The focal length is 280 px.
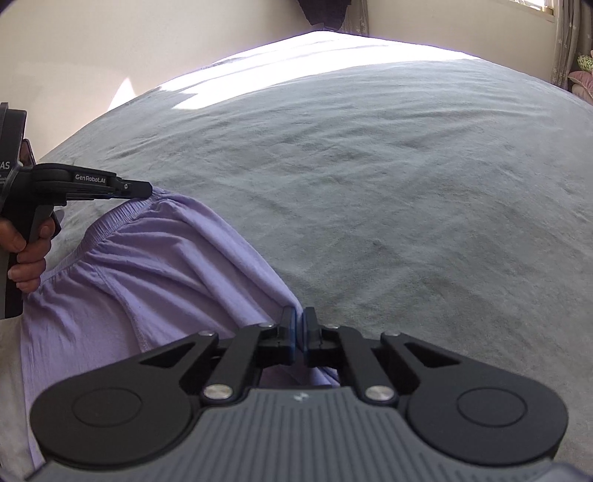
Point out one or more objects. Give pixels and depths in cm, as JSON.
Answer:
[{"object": "lilac garment", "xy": [155, 274], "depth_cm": 17.5}]

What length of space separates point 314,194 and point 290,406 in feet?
0.69

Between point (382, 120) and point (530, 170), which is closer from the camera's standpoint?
point (530, 170)

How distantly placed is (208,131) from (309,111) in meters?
0.16

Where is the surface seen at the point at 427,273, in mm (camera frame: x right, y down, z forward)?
(89, 19, 176)

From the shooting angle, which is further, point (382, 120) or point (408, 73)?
point (408, 73)

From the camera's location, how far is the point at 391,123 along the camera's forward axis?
33.4 cm

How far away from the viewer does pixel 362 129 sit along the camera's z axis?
12.86 inches

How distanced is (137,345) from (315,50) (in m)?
1.05

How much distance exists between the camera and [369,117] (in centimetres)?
35.2

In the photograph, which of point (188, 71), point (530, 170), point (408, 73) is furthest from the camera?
point (188, 71)

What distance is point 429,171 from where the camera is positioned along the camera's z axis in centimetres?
25.3

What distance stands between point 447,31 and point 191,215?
7.810 feet

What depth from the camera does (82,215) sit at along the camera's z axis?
0.29m

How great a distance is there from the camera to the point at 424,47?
0.88m

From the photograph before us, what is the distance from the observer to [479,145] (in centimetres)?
28.3

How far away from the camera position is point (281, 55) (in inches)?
32.16

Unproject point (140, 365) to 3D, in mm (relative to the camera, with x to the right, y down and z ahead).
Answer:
(-43, 33, 61)
